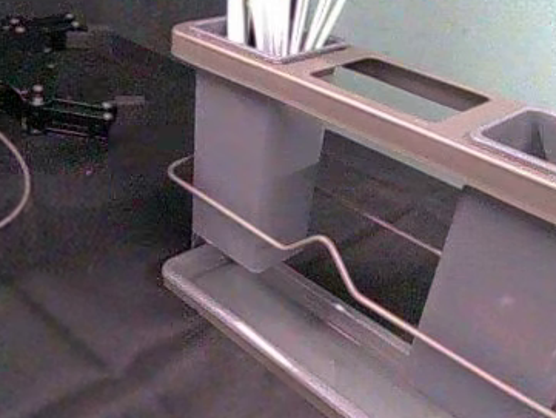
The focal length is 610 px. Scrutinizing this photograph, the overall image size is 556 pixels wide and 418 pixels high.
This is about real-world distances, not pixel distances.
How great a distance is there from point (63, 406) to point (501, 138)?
24.0 cm

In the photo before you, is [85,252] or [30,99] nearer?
[30,99]

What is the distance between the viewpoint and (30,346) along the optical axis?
1.080 feet

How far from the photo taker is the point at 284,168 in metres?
0.311

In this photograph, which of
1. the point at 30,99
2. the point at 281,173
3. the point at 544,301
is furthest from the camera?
the point at 30,99

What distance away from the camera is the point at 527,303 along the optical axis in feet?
0.741

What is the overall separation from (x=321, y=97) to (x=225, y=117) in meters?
0.066

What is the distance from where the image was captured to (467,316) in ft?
0.811

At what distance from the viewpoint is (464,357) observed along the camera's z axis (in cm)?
25.6

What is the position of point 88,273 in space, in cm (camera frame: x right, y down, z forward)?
(-12.4, 4.2, 38.5)

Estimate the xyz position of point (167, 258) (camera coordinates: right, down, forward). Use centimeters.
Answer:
(-7.5, 3.3, 40.5)

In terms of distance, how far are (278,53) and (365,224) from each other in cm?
21.5

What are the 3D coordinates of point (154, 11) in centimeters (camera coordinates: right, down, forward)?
(-16.4, -26.1, 80.8)

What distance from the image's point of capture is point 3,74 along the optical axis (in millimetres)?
350

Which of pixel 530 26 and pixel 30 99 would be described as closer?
pixel 30 99

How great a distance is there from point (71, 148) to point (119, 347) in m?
0.232

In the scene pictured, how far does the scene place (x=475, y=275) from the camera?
0.238 meters

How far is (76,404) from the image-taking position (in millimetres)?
301

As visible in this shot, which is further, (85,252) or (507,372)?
(85,252)

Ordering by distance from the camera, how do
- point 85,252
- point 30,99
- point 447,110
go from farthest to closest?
point 85,252 → point 30,99 → point 447,110

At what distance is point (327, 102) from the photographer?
0.832ft

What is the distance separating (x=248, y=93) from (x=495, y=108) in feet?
0.347

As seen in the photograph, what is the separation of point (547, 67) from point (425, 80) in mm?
545
